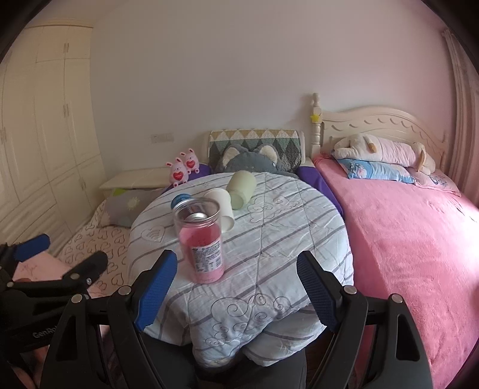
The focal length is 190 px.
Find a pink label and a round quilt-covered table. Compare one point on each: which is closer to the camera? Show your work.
Pink label: at (204, 239), depth ≈ 24.3 cm
Round quilt-covered table: at (269, 239), depth ≈ 36.8 cm
Comparison: 24.3 < 36.8
Answer: pink label
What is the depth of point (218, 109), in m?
1.30
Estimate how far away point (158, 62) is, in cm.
113.0
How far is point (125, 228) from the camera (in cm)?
112.8
